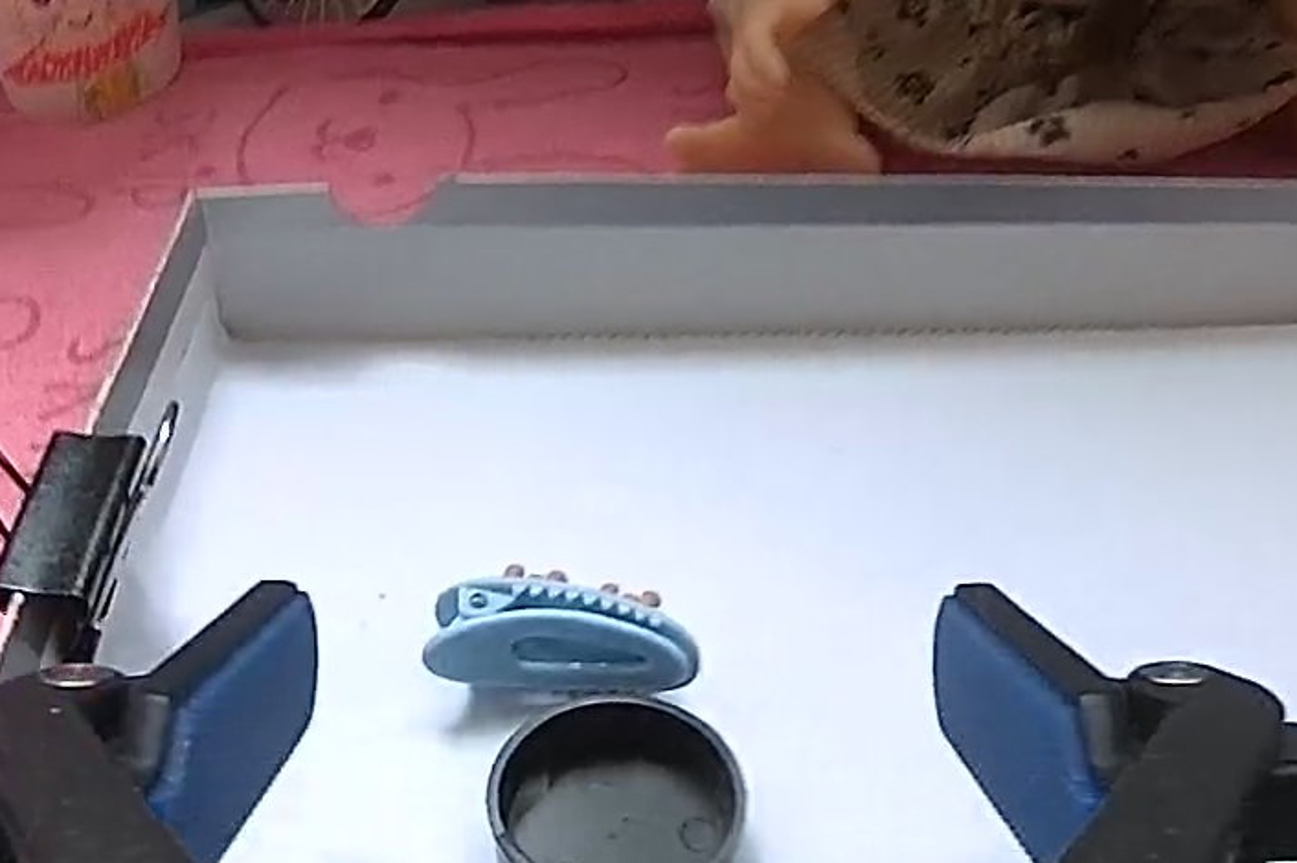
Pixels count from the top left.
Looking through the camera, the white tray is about 27 centimeters away.
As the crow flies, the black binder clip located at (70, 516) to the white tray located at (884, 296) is 16 centimeters.
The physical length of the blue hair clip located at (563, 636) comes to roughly 4 centimeters.
